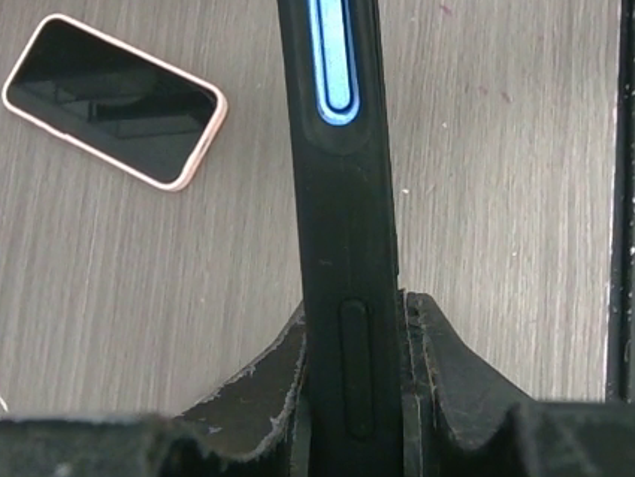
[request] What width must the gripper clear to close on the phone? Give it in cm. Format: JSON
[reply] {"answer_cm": 7.6}
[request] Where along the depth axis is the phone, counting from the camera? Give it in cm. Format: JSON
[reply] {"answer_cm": 43.5}
